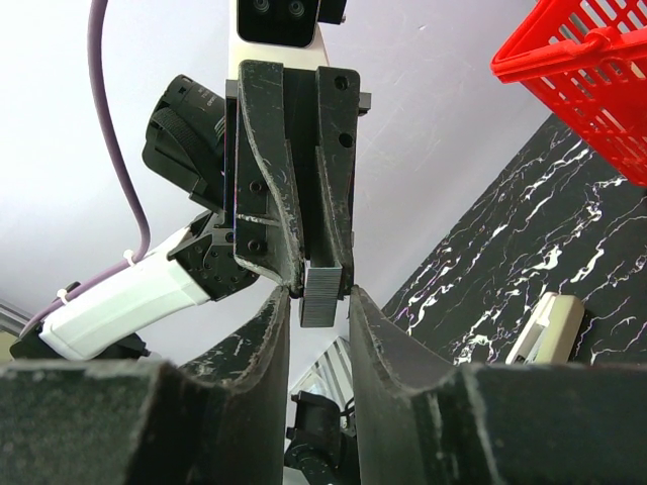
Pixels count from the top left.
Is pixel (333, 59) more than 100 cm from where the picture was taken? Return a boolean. False
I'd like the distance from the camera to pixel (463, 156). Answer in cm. Around 74.9 cm
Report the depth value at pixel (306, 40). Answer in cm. Around 21.4 cm
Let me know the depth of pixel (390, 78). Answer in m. Around 0.687 m
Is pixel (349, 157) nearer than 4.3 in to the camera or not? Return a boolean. False
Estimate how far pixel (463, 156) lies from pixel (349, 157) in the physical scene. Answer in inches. Around 24.9 in
